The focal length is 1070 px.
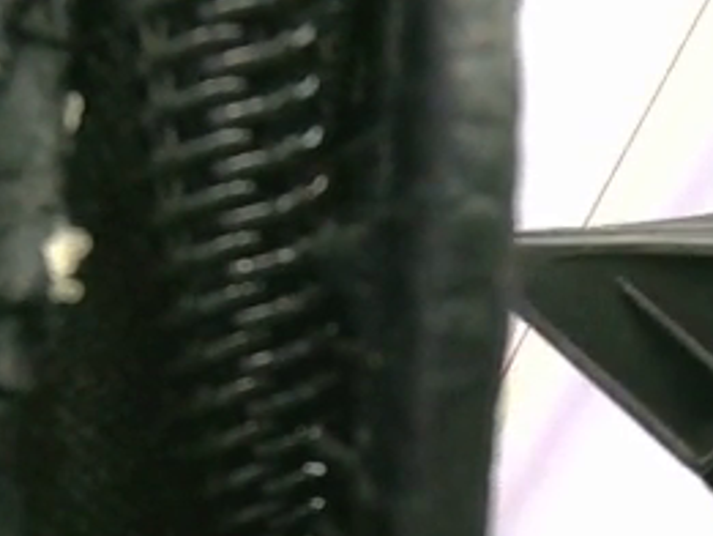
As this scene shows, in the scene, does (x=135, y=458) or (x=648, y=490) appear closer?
(x=135, y=458)

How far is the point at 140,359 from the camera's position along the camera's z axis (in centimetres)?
7.1

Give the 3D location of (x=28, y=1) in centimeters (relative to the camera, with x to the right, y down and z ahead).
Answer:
(-1.9, -1.5, 6.4)

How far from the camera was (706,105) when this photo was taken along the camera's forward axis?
30.88 inches

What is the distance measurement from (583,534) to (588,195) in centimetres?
28.2

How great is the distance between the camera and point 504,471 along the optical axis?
910 millimetres

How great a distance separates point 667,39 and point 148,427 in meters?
0.78

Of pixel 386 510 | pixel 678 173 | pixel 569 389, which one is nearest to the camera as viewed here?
pixel 386 510

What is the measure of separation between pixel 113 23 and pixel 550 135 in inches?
31.54

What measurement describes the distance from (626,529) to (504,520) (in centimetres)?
11.0

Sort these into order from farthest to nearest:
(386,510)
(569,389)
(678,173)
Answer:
(569,389), (678,173), (386,510)

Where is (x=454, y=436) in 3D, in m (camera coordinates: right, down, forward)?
(0.006, 0.010, 0.064)

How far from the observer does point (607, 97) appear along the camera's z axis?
81.9 cm

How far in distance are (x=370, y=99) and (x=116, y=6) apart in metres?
0.02

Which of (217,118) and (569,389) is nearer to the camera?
(217,118)

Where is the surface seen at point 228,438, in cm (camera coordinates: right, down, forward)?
(-0.9, 1.2, 7.3)

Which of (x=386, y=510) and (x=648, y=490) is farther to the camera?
(x=648, y=490)

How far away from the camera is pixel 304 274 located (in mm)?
71

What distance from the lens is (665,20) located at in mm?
790

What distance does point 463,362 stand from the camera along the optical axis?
0.06 metres

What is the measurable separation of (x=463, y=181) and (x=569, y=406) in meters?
0.83

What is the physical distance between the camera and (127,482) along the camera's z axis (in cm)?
7.2

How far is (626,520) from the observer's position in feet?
2.82
